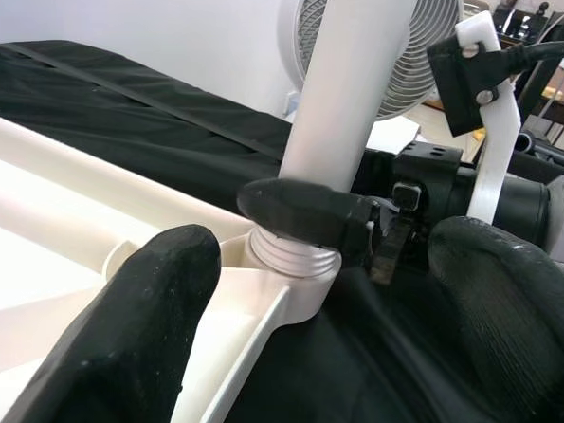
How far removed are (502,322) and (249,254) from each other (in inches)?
4.71

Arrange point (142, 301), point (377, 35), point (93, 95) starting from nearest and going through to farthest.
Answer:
1. point (142, 301)
2. point (377, 35)
3. point (93, 95)

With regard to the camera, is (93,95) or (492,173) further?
(93,95)

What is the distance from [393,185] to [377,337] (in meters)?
0.08

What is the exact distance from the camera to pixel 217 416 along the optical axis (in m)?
0.12

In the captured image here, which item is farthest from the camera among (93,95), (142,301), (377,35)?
(93,95)

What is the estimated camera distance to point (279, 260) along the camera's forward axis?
164mm

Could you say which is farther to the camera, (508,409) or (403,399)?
(403,399)

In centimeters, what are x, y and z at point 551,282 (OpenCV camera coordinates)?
(4.6, 1.2, 6.2)

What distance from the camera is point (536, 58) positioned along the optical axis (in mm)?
136

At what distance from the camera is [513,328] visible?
6.4 centimetres

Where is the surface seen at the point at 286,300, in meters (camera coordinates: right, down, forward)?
(0.002, 0.039, 0.167)

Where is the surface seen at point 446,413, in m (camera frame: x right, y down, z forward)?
(0.071, 0.088, 0.159)

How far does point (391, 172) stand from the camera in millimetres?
175

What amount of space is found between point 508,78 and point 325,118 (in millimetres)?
69

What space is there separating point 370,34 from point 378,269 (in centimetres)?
9.0

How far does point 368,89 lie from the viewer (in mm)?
143

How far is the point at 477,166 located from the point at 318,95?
0.08m

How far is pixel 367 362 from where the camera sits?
0.569 feet

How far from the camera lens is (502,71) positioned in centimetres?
13.6

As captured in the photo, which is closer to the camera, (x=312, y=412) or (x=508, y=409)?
(x=508, y=409)

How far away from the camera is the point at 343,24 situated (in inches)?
5.41

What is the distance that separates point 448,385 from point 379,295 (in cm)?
5.4
